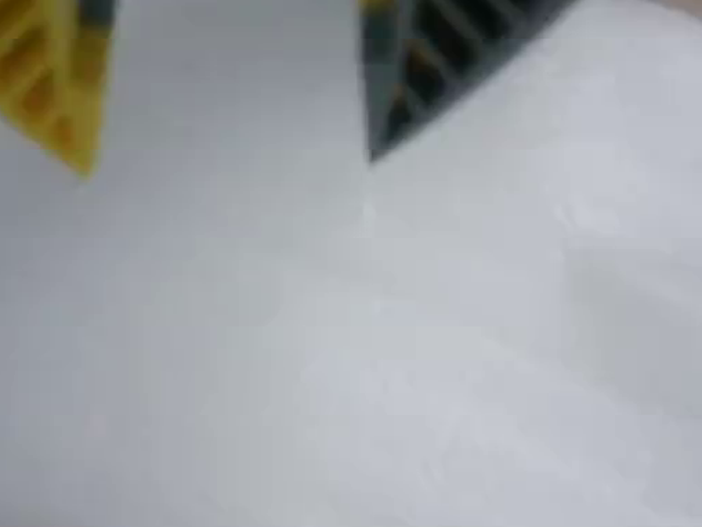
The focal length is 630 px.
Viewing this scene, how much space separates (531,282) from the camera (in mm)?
227

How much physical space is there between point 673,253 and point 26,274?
0.747ft

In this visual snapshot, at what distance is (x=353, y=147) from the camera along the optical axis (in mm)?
207

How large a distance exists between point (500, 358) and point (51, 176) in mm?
171

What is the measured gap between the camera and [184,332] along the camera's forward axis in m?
0.230

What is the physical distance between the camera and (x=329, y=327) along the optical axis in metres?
0.231

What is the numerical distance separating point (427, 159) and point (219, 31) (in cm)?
7.7

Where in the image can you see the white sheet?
[460,365]

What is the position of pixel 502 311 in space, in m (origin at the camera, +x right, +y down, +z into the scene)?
(0.055, 0.018, 0.231)

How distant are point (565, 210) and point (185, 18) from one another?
0.138 metres

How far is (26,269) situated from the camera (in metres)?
0.219

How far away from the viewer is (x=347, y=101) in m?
0.202

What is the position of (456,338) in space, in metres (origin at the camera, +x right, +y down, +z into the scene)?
(0.039, 0.028, 0.235)

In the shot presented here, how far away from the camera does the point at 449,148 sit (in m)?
0.208

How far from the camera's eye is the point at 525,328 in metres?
0.234
